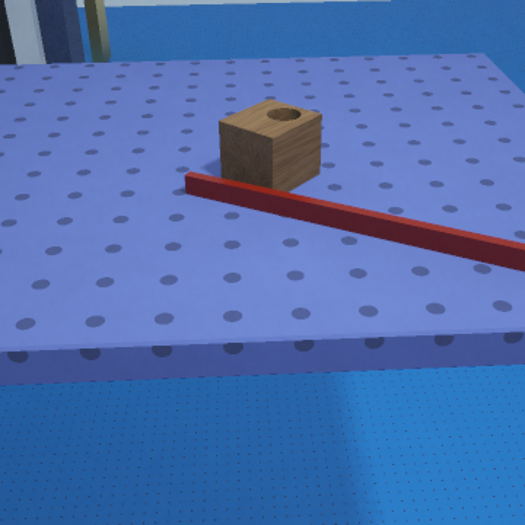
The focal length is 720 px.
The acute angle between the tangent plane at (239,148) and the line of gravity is 0°.
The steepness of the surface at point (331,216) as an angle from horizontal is 89°.
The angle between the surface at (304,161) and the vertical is 0°.
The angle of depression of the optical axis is 33°.
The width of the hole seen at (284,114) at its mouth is 1 in.
